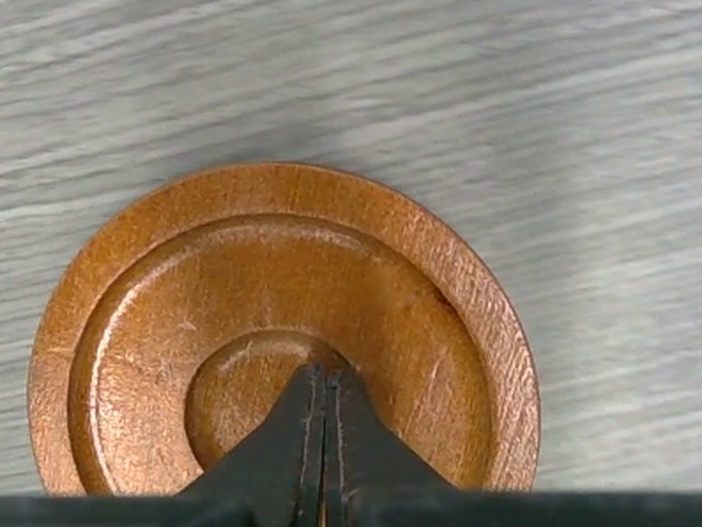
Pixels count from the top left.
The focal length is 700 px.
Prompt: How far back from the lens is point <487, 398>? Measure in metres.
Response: 0.141 m

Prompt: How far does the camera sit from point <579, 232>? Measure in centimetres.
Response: 14.7 cm

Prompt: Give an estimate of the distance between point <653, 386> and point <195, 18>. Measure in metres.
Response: 0.125 m

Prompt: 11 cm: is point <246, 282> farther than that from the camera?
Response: yes

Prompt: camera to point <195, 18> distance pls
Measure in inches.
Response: 5.8 in

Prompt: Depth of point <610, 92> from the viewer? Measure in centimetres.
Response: 14.3 cm

